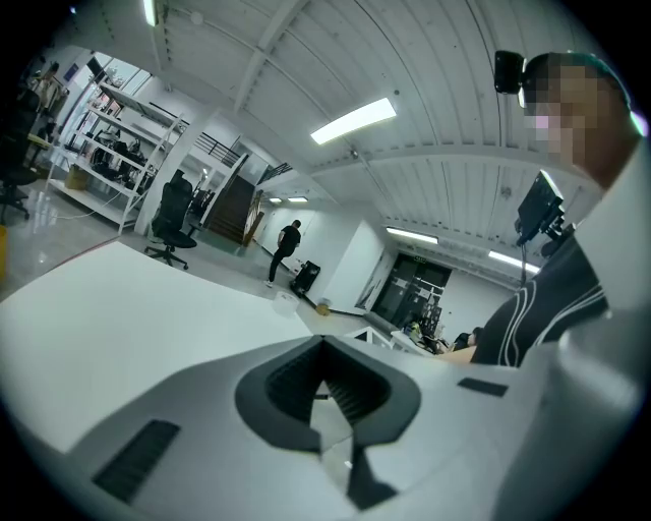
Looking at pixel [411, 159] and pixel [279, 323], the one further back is pixel [411, 159].
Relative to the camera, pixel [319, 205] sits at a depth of 4.5 meters.
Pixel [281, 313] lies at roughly 0.6 meters from the camera.
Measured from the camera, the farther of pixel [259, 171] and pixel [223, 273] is pixel [259, 171].
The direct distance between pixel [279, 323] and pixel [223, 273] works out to 2.6 meters.
